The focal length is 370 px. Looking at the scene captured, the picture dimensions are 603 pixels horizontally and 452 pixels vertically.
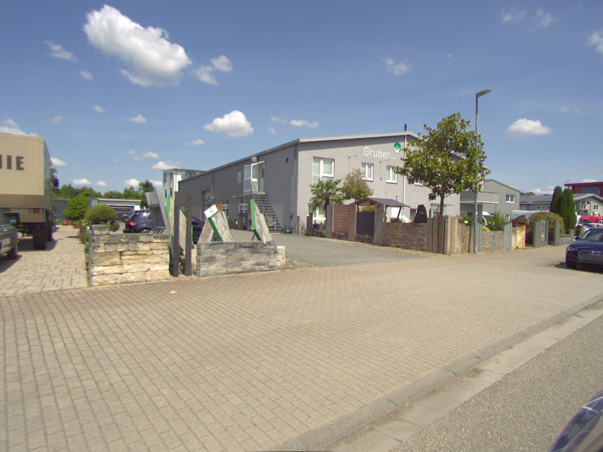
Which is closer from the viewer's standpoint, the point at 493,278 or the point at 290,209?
the point at 493,278

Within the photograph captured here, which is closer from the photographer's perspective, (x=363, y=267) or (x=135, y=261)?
(x=135, y=261)

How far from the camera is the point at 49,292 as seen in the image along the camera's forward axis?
19.3ft

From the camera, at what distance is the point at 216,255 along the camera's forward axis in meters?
8.02

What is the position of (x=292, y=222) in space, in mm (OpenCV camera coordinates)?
(-648, -270, 25566)

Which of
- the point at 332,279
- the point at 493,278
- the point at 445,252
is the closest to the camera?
the point at 332,279

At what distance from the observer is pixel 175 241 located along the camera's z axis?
766cm

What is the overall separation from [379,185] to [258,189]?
966 centimetres

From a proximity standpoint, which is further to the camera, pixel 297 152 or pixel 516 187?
pixel 516 187

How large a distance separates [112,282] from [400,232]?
1300 cm

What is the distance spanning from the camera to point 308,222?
2374cm

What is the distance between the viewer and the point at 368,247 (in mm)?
16266

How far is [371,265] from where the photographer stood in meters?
10.6

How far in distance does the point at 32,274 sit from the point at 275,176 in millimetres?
21118

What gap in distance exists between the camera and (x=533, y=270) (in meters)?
11.2

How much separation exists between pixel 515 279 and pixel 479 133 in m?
8.58

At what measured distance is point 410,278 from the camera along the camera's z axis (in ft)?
29.0

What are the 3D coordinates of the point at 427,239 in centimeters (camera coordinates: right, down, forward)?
(524, 53, 1569)

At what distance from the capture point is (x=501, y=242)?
1802 cm

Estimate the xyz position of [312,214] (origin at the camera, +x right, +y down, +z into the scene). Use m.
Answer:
(0.73, -0.80, 25.98)

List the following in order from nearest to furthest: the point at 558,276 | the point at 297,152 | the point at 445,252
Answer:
the point at 558,276
the point at 445,252
the point at 297,152

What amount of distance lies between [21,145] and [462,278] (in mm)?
12648

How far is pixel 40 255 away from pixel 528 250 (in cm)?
1941
